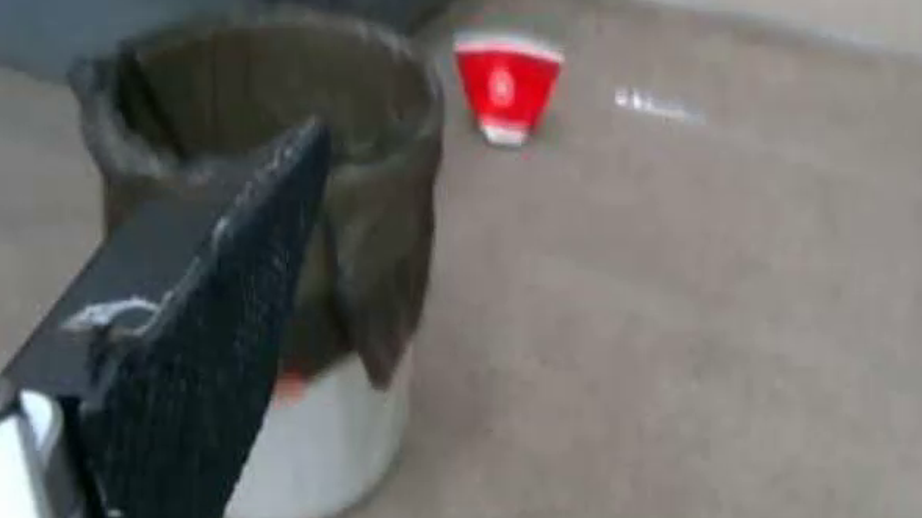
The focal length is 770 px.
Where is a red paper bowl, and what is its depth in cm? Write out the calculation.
Location: (509, 69)
Edge pixels: (465, 89), (551, 89)
Size in pixels = 551 - 465 = 86 px
True size ≈ 12.1 cm
Depth = focal length × true size / size in pixels = 770 × 12.1 / 86 = 108.3 cm
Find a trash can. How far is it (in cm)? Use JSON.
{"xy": [190, 96], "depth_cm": 63.0}
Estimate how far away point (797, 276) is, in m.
0.927
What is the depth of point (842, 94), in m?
1.341
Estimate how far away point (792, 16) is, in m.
1.548
